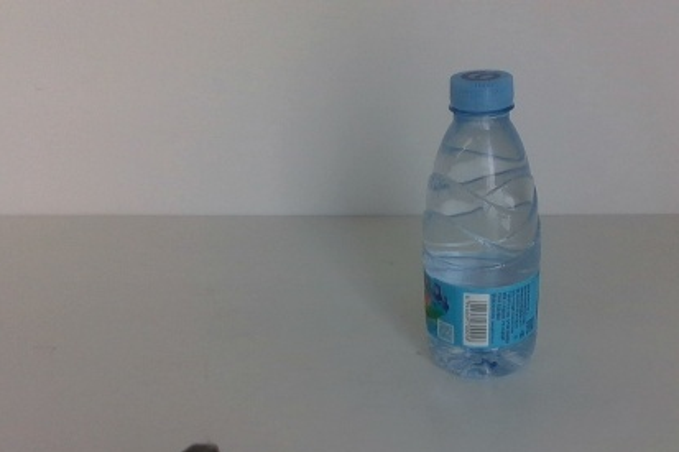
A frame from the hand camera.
the bottle at pixel (479, 219) grip opening: 5.9 centimetres
the blue cap grasp width: 2.9 centimetres
camera depth of the label: 38.5 centimetres
Distance (the blue cap at pixel (482, 87), the label at pixel (479, 318)): 11.5 centimetres
max dimension of the bottle at pixel (479, 219): 16.0 centimetres
